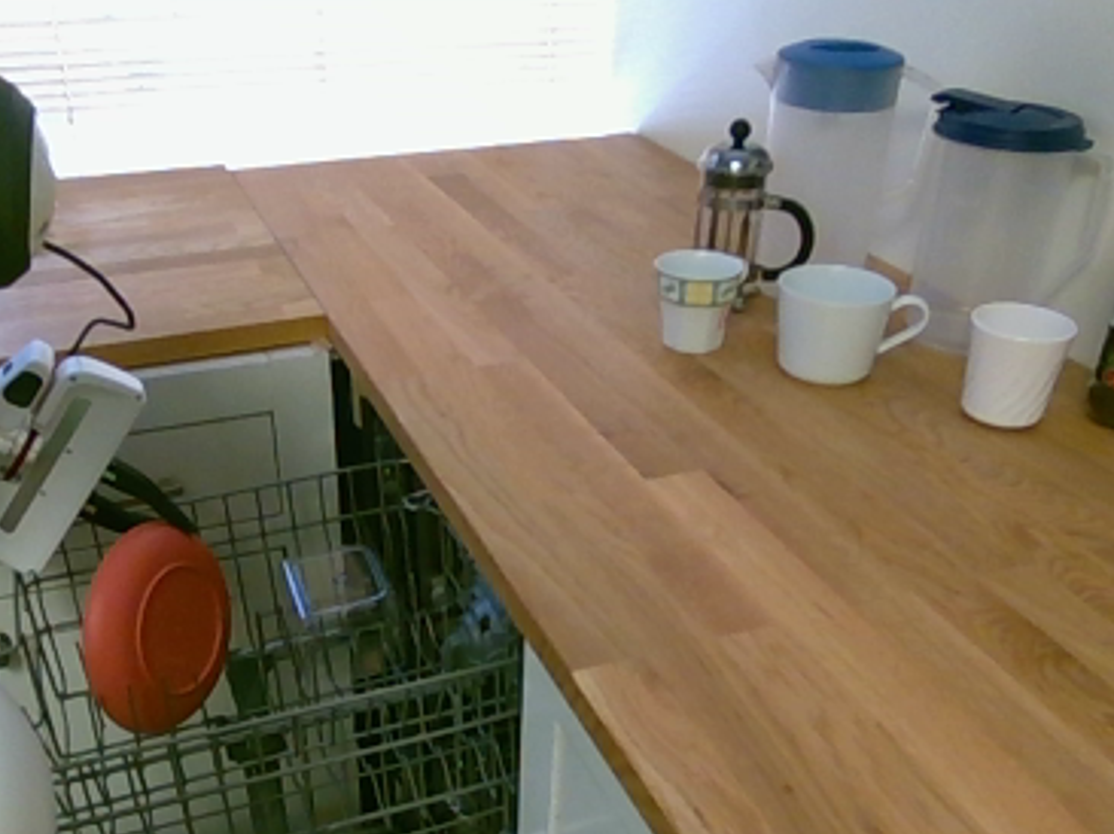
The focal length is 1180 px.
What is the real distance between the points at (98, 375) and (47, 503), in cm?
12.7
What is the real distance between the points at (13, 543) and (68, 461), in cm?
9.1
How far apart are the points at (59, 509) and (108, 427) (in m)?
0.088
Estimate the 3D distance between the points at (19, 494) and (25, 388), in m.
0.104
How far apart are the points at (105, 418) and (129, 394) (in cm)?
3.0
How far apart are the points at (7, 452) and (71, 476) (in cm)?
5.8
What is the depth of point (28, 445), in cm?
99.7
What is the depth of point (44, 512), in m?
1.036
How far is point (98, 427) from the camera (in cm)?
101.6
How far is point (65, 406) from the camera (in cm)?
100.3
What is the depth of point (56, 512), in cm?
103.9
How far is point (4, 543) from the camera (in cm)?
103.8
